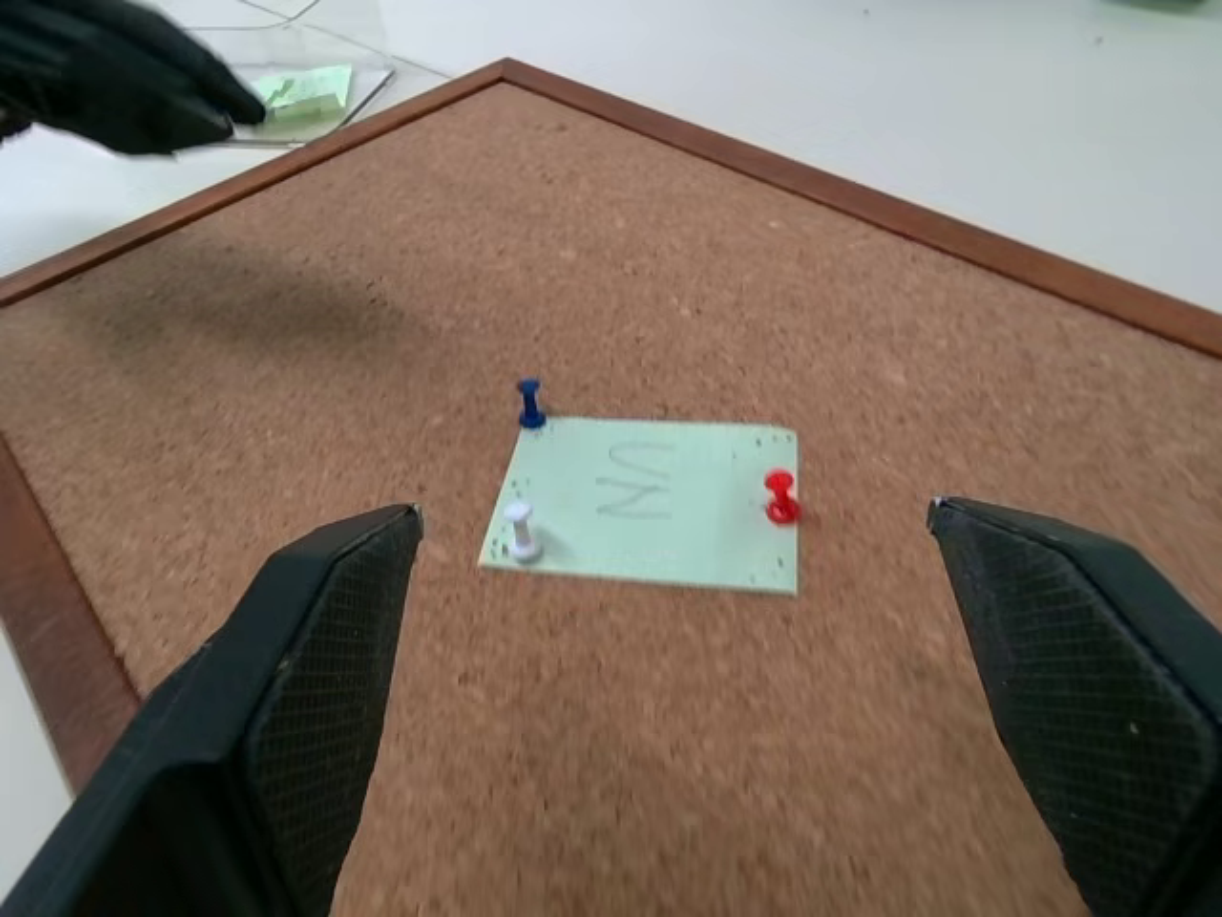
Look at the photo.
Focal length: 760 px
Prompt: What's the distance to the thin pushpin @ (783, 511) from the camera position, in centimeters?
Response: 18.2 centimeters.

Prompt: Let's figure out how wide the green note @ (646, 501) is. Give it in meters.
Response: 0.066 meters.

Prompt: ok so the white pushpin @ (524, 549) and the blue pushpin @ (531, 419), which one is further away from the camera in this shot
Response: The blue pushpin.

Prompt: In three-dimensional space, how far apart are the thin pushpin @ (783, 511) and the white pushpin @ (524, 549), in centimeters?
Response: 6.3 centimeters.

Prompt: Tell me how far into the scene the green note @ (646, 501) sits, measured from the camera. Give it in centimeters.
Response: 18.9 centimeters.

